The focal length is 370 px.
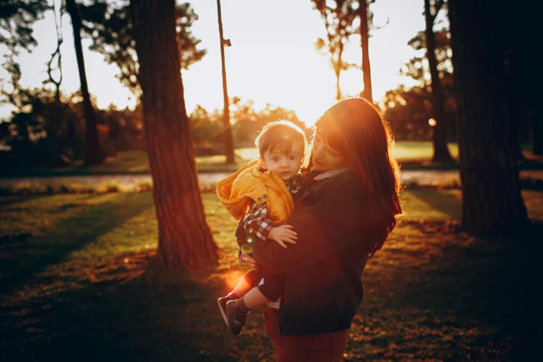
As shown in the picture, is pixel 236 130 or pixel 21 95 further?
pixel 236 130

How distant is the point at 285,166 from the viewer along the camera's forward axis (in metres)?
1.98

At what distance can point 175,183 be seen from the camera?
4.76 metres

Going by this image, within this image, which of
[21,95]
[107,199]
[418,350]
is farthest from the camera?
[21,95]

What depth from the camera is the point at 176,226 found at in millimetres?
4828

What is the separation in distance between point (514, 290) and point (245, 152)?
1392 inches

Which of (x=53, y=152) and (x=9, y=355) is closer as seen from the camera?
(x=9, y=355)

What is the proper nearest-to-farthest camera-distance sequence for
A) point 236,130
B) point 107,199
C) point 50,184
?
point 107,199
point 50,184
point 236,130

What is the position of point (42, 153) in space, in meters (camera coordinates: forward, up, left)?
(27.61, 2.06, 17.22)

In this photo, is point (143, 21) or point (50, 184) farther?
point (50, 184)

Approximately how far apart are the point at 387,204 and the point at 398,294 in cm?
304

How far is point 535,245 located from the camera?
204 inches

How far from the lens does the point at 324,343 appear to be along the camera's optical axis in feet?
5.89

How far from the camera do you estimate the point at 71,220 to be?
8.59 meters

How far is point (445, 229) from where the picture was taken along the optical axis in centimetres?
611

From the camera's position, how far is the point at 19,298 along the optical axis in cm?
463

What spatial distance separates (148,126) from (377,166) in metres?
3.74

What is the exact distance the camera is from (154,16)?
4.60 metres

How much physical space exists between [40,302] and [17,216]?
5664mm

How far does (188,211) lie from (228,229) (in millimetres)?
2556

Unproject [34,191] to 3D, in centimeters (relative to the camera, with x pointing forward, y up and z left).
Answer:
(1291, -35, 834)

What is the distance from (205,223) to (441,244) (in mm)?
3482

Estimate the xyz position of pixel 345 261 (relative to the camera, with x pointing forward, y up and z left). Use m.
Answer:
(1.73, -0.38, -0.35)
